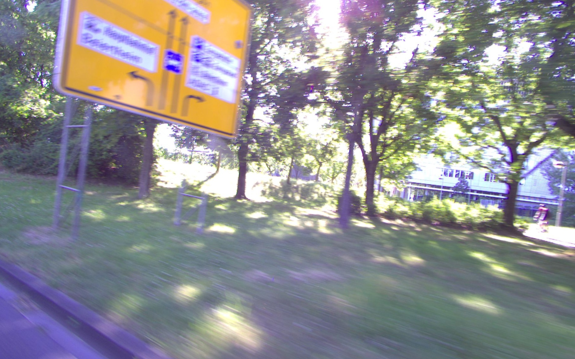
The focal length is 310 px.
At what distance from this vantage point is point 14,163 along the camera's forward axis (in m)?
12.3

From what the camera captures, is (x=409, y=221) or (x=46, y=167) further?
(x=409, y=221)

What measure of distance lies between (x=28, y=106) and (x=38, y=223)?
11.3 m

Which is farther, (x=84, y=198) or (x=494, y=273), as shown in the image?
(x=84, y=198)

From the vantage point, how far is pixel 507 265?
702cm

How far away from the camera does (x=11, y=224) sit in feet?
18.1

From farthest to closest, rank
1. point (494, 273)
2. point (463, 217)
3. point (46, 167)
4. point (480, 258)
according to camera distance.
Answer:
point (463, 217) → point (46, 167) → point (480, 258) → point (494, 273)

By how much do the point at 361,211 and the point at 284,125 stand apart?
6.83 meters

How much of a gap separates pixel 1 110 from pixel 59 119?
210 centimetres

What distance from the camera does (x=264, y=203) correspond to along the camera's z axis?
54.9ft

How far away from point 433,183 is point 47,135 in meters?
69.1

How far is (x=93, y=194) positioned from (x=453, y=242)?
12.2m

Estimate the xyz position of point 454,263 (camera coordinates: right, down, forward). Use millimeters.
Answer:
(3523, 1713, 6513)

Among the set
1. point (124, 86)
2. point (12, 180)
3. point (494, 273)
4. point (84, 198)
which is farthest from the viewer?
point (12, 180)

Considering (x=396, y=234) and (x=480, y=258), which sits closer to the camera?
(x=480, y=258)

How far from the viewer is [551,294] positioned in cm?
504

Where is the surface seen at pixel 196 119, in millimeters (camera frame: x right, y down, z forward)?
(-1840, -1166, 6368)

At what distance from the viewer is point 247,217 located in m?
9.98

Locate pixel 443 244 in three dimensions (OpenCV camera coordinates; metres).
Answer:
(4.49, 1.81, 8.86)

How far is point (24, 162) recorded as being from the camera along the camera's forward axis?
12.0m

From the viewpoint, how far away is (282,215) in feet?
40.1

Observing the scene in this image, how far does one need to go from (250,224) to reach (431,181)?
6802cm

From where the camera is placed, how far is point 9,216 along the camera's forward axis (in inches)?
230
